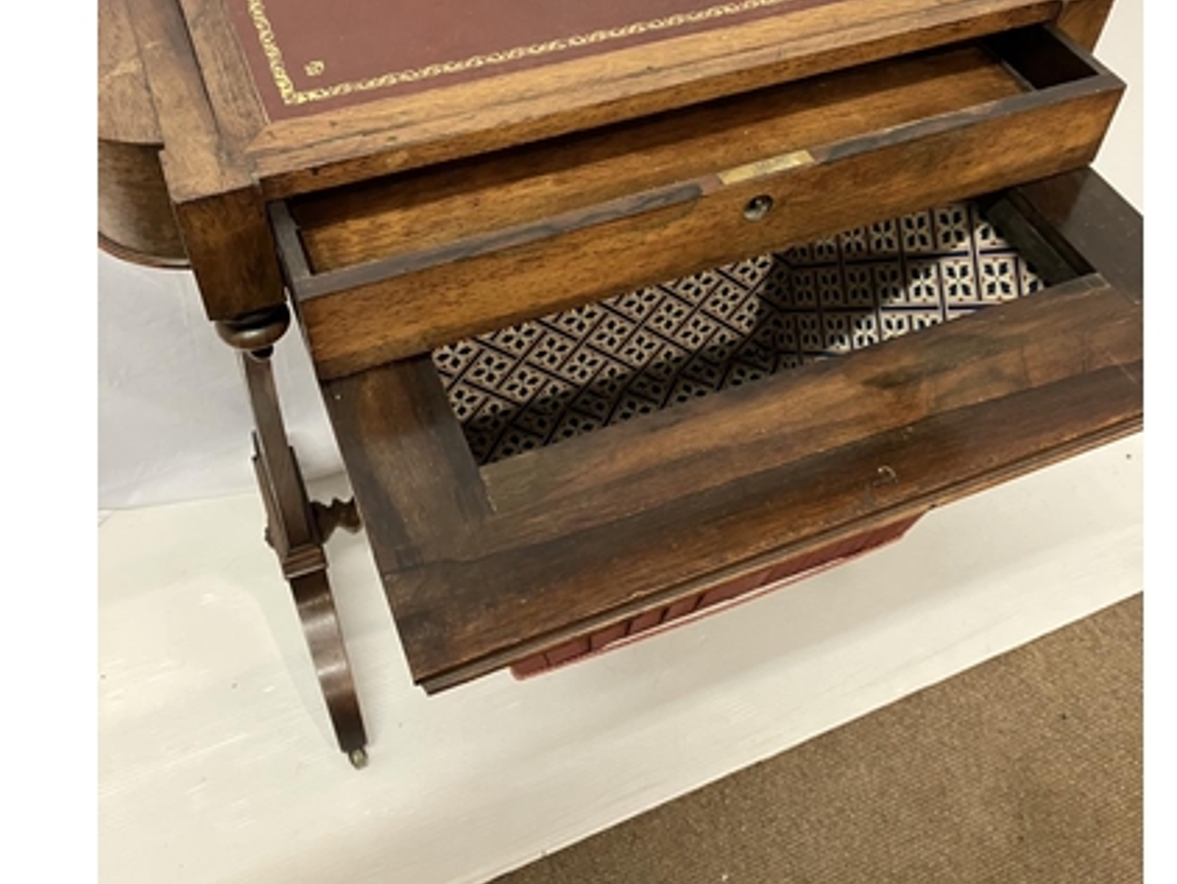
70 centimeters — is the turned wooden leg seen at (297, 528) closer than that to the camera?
No.

